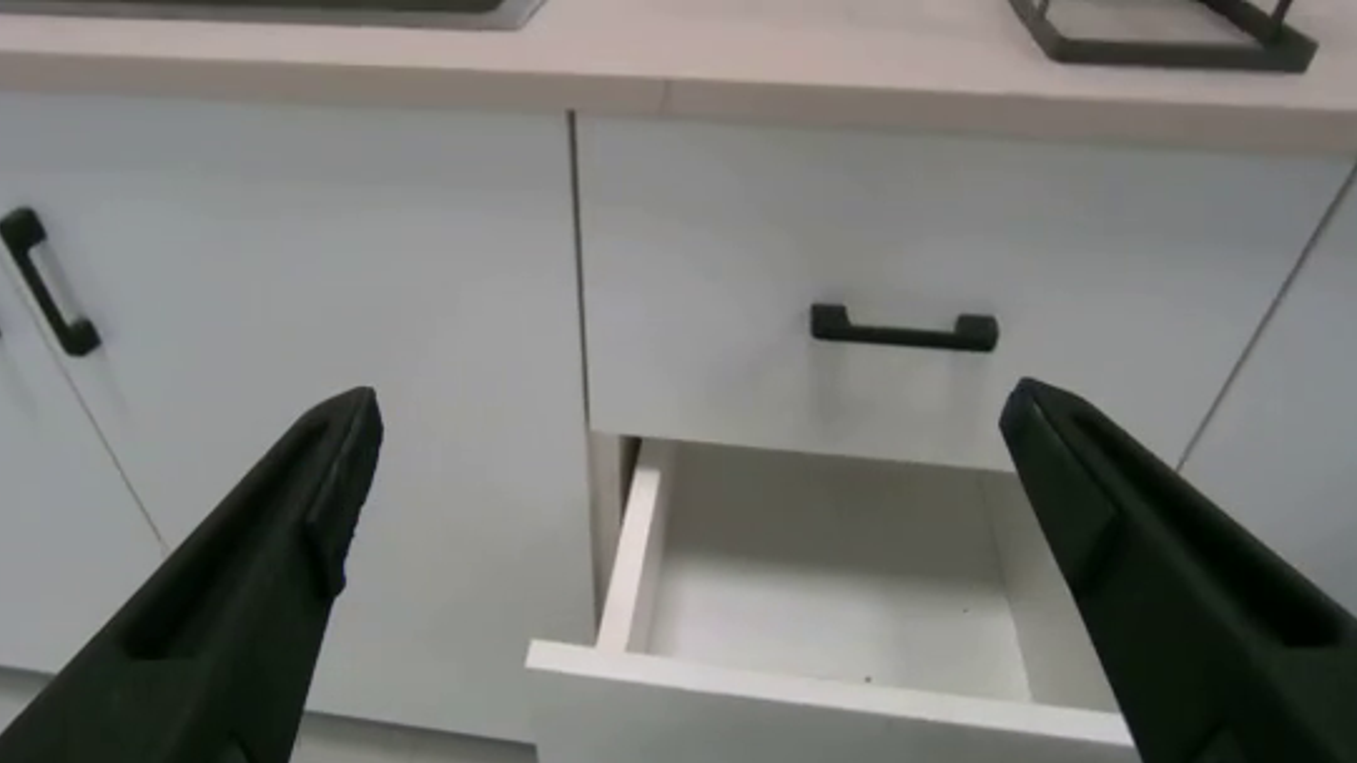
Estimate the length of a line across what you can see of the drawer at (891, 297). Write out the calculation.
Actual size ≈ 37.6 cm
Edge pixels: (585, 280), (1261, 319)
Size in pixels = √((1261 − 585)² + (319 − 280)²) = 677 px
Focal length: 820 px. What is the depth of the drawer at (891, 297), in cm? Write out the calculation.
Depth = focal length × actual size ÷ size in pixels = 820 × 37.6 ÷ 677 = 45.5 cm
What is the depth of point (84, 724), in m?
0.072
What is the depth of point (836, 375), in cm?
50.3
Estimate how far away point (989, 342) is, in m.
0.456
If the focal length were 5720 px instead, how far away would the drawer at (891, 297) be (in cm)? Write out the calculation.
Depth = focal length × actual size ÷ size in pixels = 5720 × 37.6 ÷ 677 = 317.7 cm
